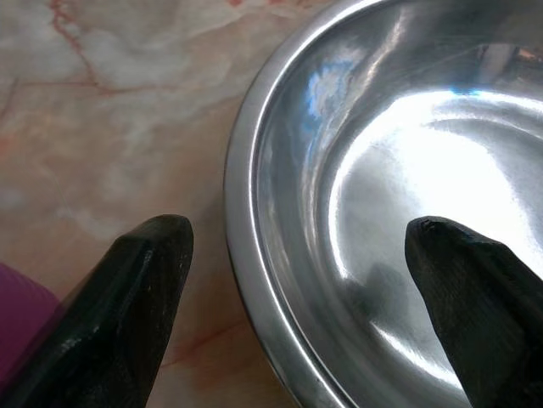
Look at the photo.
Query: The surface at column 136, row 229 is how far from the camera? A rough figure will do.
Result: 8cm
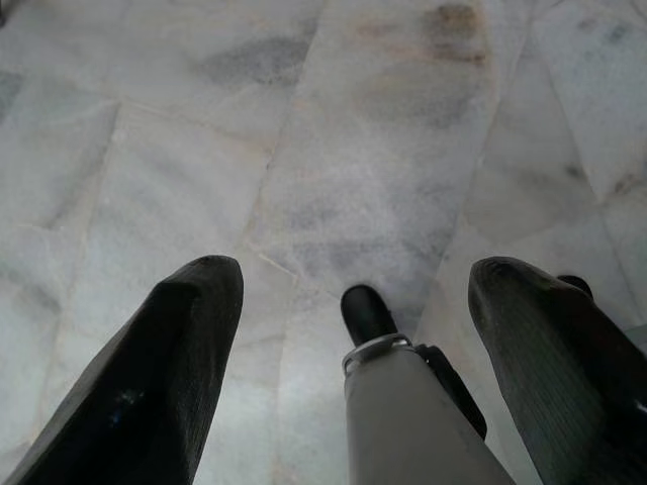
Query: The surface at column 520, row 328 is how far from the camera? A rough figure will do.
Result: 8cm
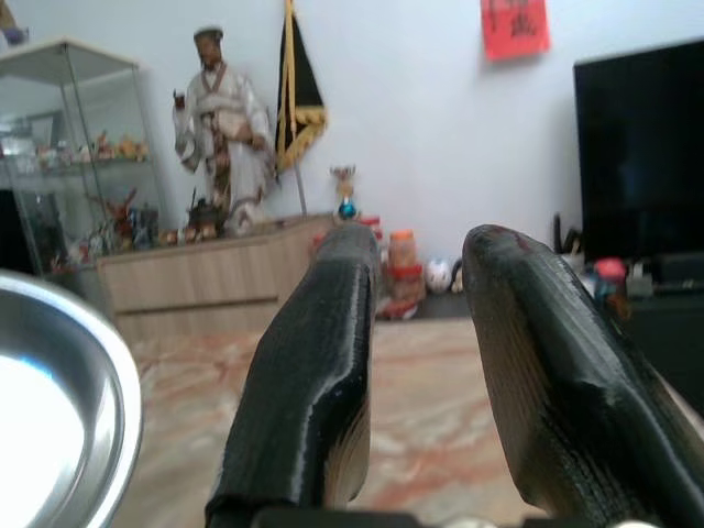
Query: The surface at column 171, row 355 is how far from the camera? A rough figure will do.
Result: 81cm
